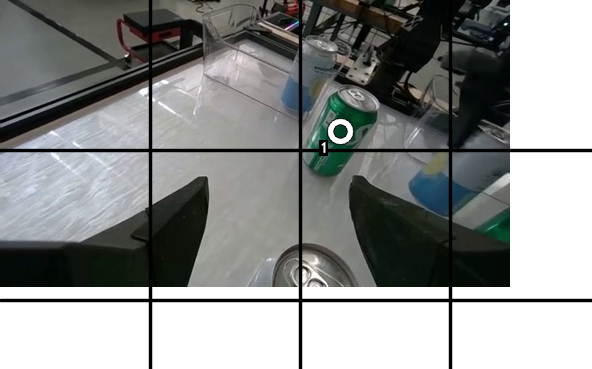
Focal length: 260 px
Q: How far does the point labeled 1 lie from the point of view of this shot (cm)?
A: Looking through the camera, the point labeled 1 is about 32.3 centimetres away.
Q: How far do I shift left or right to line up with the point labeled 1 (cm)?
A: For the fingers to line up with the point labeled 1, the hand should shift 9.4 centimetres right.
